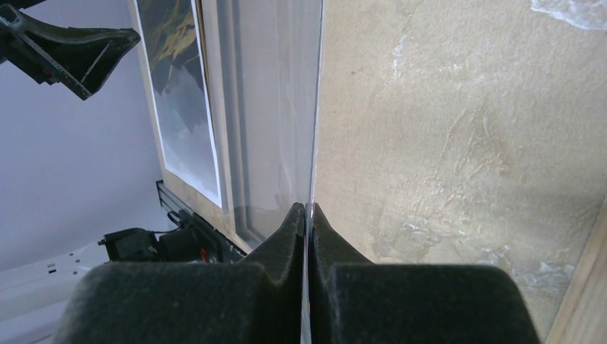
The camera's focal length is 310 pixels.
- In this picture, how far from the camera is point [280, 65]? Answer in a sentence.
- The estimated depth of point [280, 65] from the camera is 10.3 inches.
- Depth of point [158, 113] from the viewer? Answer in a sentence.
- Point [158, 113] has a depth from the camera of 24.6 inches.
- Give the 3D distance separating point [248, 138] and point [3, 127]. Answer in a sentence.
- Measured in 3D, the distance from point [248, 138] to point [3, 127] is 22.7 inches.
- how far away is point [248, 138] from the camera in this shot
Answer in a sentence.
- Point [248, 138] sits 13.5 inches from the camera.
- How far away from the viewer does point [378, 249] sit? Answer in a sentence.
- In camera coordinates, point [378, 249] has a depth of 8.9 inches.
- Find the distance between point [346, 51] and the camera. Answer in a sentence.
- In this image, the depth of point [346, 51] is roughly 8.1 inches.
